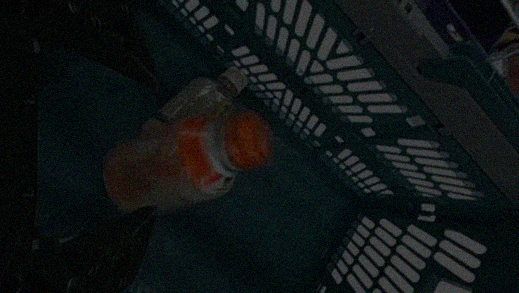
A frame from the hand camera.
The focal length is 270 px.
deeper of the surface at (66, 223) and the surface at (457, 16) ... the surface at (457, 16)
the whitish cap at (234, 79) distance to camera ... 12.2 in
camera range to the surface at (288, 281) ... 14.2 in
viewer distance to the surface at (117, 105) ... 12.1 in
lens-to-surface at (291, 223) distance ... 14.6 in
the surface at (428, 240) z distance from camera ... 10.7 in
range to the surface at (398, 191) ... 12.2 in
